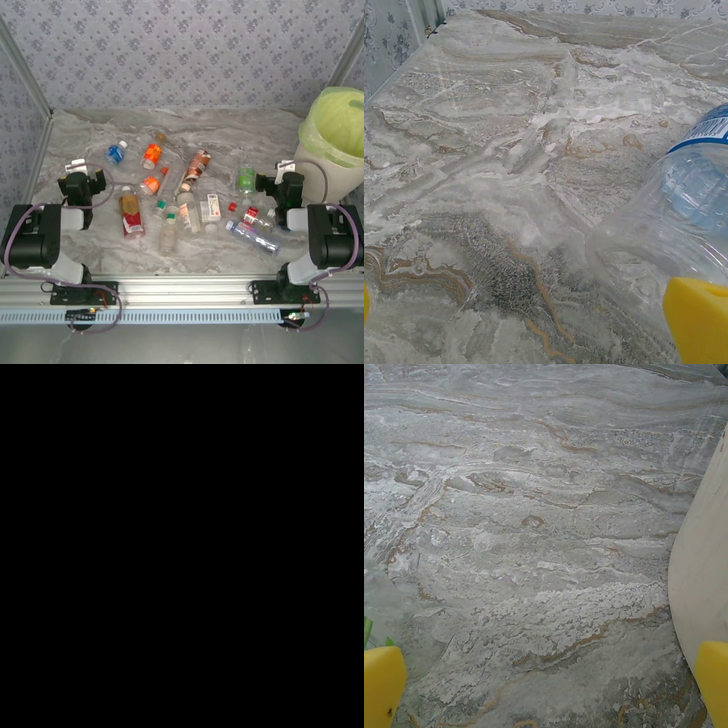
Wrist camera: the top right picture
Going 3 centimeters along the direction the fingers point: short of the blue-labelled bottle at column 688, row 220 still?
Yes.

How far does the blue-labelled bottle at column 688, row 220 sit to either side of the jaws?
9.5 centimeters to the right to line up with the blue-labelled bottle at column 688, row 220.

